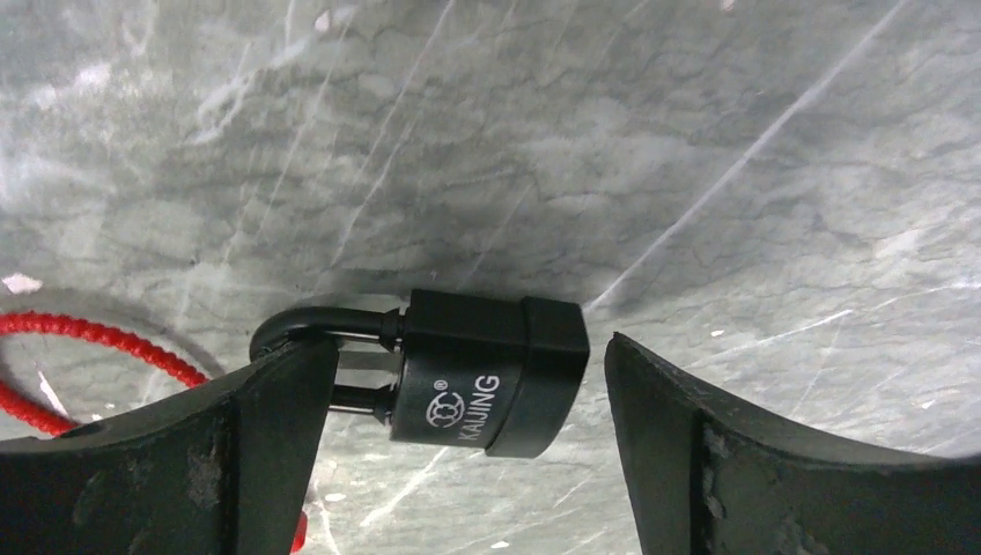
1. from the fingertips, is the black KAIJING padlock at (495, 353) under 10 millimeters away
Nope
